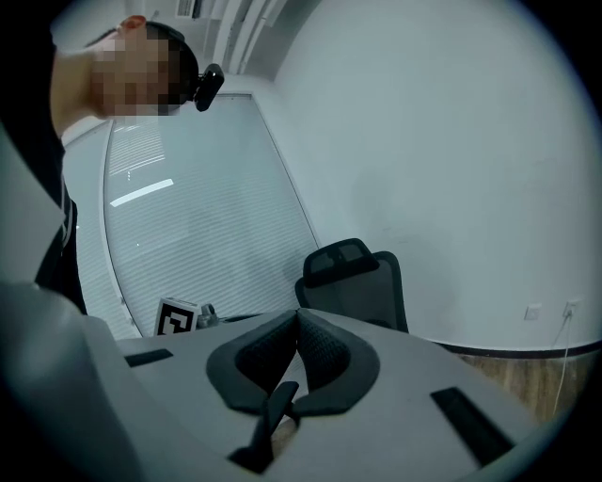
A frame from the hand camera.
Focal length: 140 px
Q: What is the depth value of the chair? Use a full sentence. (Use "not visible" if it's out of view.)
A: The chair appears at a camera distance of 0.625m.
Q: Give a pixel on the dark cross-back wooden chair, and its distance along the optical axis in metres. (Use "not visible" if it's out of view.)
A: not visible
